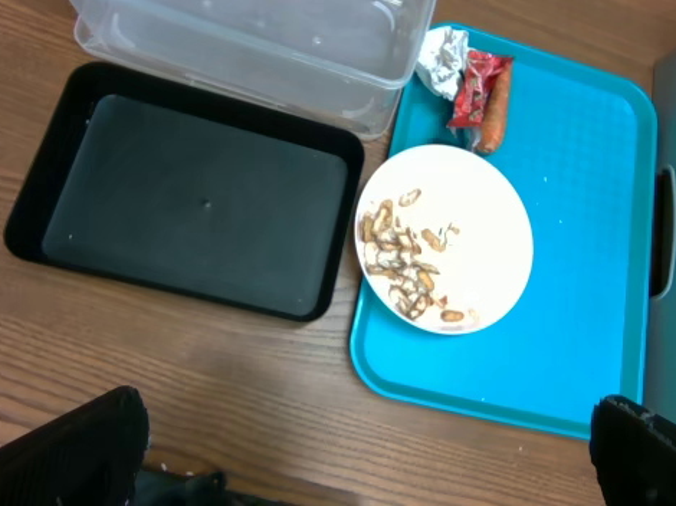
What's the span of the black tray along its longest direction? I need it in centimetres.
27.6cm
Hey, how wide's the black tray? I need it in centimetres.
18.7cm
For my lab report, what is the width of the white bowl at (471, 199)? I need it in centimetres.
18.6cm
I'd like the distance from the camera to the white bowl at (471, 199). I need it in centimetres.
47.6cm
